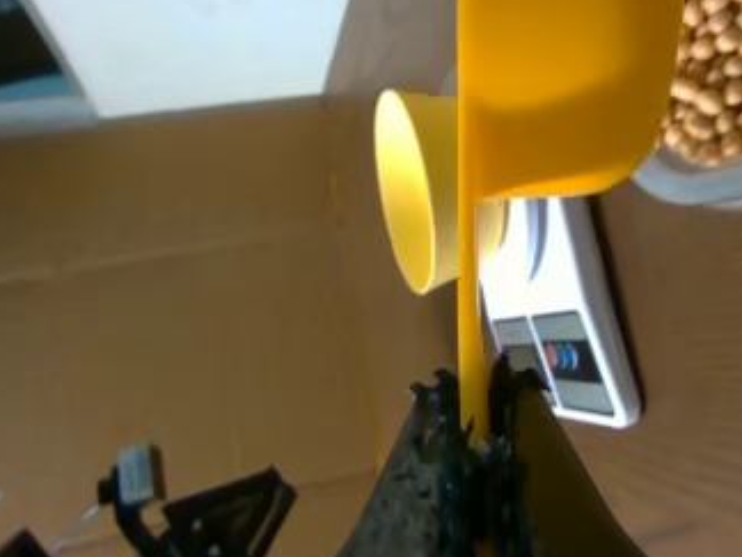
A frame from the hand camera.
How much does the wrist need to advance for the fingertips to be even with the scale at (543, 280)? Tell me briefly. The approach-axis offset between the TCP and the scale at (543, 280) is 27.6 centimeters.
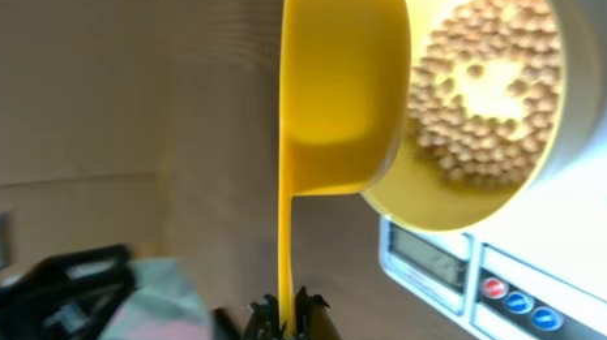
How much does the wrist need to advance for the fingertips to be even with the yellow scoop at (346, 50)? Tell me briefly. The approach-axis offset between the TCP and the yellow scoop at (346, 50) is 3.4 centimeters.
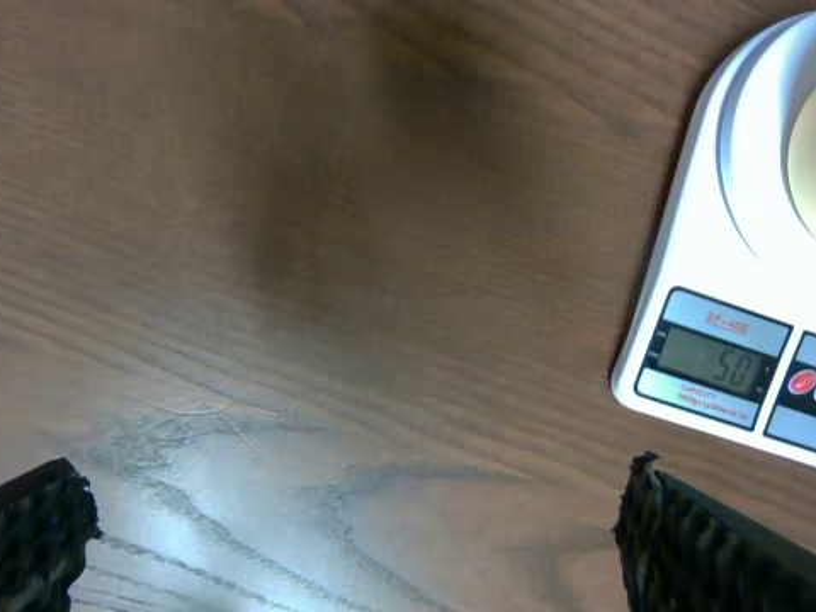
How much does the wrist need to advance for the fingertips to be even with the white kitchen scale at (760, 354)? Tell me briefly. The approach-axis offset between the TCP and the white kitchen scale at (760, 354) is 15.8 centimeters.
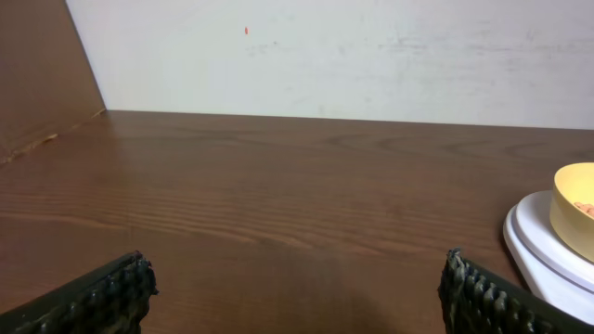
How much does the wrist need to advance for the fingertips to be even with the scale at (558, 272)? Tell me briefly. The approach-axis offset between the TCP and the scale at (558, 272) is 12.1 centimeters.
